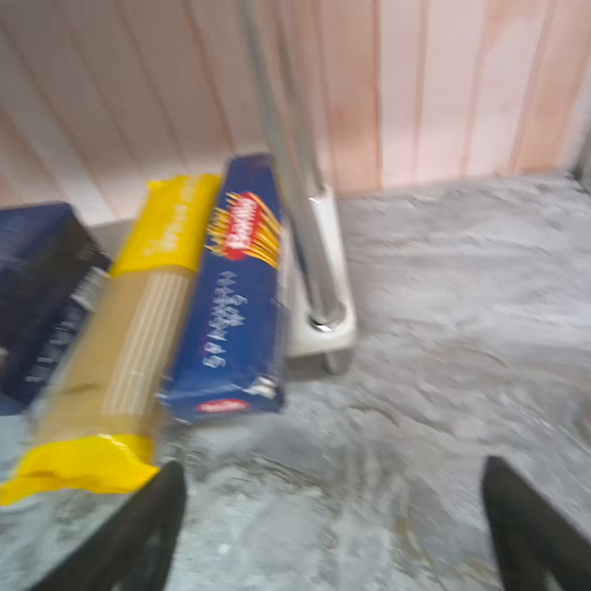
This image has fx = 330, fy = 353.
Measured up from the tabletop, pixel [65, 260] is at 0.109 metres.
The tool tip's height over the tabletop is 0.159 metres.
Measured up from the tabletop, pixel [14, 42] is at 0.215 metres.
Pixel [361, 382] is 0.000 metres above the tabletop.
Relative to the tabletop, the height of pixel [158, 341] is 0.090 metres.
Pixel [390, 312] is 0.000 metres above the tabletop.
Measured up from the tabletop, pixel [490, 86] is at 0.093 metres.
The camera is 0.261 metres above the tabletop.
